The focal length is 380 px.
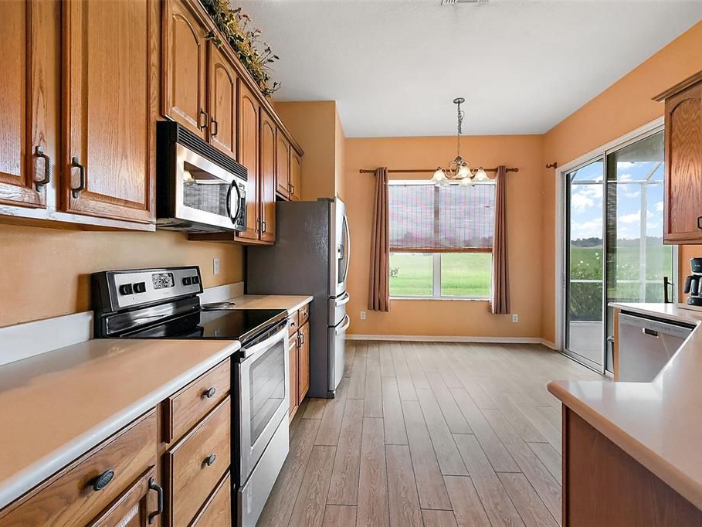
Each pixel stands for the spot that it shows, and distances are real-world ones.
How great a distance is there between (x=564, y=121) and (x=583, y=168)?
0.71 meters

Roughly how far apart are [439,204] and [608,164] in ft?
6.57

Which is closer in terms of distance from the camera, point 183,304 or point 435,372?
point 183,304

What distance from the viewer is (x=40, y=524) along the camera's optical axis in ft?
2.04

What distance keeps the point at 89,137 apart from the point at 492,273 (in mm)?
4859

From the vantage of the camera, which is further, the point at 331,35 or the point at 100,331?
the point at 331,35

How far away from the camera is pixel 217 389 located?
1314mm

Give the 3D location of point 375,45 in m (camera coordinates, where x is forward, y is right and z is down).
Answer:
(3.00, 0.20, -1.75)

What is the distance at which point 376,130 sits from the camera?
195 inches

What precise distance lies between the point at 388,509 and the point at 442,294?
3.77 meters

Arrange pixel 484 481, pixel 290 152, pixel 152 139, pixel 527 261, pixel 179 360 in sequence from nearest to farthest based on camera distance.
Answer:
pixel 179 360
pixel 152 139
pixel 484 481
pixel 290 152
pixel 527 261

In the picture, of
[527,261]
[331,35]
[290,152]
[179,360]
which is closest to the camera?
[179,360]

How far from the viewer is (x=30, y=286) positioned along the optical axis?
4.10ft

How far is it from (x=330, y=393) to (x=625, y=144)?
140 inches

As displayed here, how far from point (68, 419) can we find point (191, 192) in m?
1.09

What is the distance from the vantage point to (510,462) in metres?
2.18

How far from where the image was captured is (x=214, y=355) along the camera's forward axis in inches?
50.1

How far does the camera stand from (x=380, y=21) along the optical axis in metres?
2.71

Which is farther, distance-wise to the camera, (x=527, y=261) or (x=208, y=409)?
(x=527, y=261)

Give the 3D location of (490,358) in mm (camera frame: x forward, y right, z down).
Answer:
(4391, 1642, 1119)

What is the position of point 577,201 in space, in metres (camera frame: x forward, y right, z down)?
(4.42, 2.68, -0.74)

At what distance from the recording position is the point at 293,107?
4.10 metres

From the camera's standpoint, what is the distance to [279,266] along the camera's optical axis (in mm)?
3235
